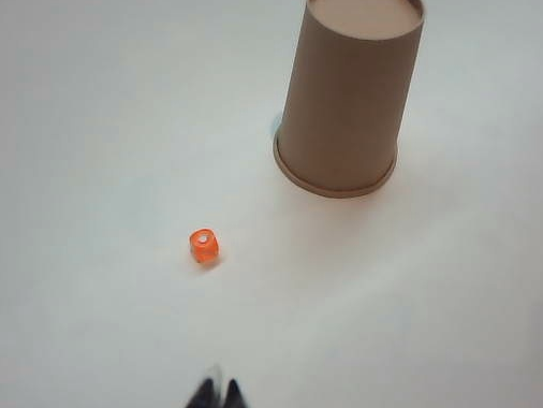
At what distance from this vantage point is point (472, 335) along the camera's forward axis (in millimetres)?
225

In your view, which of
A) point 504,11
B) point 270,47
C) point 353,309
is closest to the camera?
point 353,309

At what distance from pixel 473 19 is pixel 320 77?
223 millimetres

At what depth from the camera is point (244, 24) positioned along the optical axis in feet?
1.191

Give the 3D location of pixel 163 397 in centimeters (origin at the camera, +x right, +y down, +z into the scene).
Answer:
(-4.5, 8.0, 20.2)

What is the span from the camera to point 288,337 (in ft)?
0.722

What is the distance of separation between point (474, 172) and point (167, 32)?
9.04 inches

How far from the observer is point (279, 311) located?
22.7cm

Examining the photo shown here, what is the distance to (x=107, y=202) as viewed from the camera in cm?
26.0

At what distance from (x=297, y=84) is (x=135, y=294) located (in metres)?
0.128

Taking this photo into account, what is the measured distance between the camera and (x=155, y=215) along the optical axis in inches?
10.10

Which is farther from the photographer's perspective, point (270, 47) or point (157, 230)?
point (270, 47)

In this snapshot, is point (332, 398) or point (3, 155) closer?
point (332, 398)

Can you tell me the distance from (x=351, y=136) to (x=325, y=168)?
2.5cm

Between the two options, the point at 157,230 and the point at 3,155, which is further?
the point at 3,155

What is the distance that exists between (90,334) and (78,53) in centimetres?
20.6

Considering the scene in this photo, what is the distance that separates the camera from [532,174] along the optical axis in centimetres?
28.6

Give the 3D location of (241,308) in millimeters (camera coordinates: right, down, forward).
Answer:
(-14, 49, 227)

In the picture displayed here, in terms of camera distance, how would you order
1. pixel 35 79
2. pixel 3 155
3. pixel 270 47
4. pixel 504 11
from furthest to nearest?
1. pixel 504 11
2. pixel 270 47
3. pixel 35 79
4. pixel 3 155

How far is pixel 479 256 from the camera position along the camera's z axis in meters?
0.251

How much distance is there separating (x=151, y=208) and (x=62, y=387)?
95 millimetres

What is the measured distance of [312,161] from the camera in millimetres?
258

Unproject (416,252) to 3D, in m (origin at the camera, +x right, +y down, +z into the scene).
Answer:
(0.074, 0.025, 0.250)
